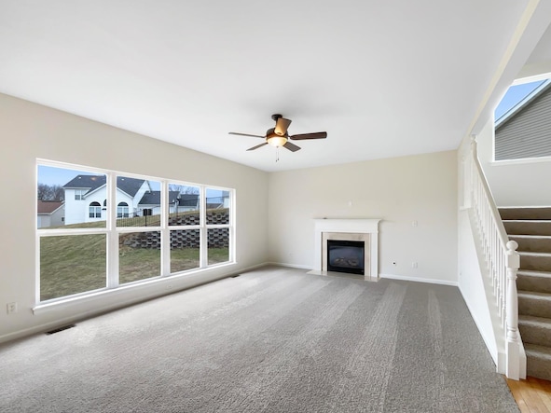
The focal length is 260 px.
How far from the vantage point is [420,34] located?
6.50 feet

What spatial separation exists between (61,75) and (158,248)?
10.0ft

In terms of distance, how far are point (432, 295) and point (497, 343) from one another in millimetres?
2236

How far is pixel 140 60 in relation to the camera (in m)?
2.25

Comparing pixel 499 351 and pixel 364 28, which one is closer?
pixel 364 28

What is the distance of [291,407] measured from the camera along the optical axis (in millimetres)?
1902

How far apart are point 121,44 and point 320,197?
17.9ft

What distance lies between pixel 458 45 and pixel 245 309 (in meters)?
3.82

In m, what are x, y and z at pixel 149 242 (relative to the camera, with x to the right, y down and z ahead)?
(-2.24, 0.64, 4.59)

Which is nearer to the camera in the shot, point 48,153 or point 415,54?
point 415,54

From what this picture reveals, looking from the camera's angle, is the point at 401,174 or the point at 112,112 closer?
the point at 112,112

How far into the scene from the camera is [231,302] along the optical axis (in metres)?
4.19

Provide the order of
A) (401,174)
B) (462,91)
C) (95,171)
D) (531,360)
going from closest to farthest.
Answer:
1. (531,360)
2. (462,91)
3. (95,171)
4. (401,174)

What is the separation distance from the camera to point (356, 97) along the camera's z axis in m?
3.01

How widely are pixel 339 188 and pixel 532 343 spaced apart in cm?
448

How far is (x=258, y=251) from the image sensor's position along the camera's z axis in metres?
7.18

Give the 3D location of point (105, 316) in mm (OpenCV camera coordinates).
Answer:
(-2352, 1521, 3567)

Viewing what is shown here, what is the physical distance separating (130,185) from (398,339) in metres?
4.44

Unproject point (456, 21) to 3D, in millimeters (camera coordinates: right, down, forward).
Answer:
(1263, -1293, 1863)

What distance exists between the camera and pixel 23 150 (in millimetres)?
3027

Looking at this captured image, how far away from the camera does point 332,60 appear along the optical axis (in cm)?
228

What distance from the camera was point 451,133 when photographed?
4.31 meters

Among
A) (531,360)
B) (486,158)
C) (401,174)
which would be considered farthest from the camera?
(401,174)
